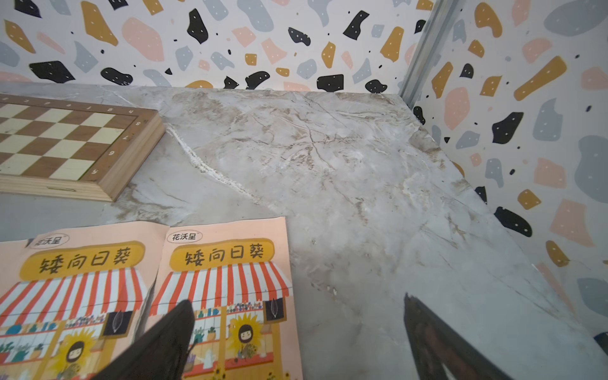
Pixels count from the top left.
In the end effector's frame, the chessboard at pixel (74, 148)'s up/down displacement from the approach line is 2.4 centimeters up.
Moving straight along its axis, the tool tip reaches the level of the chessboard after 15.1 centimeters.
The left/right gap between the gripper fingers and the chessboard measures 23.6 centimeters left.
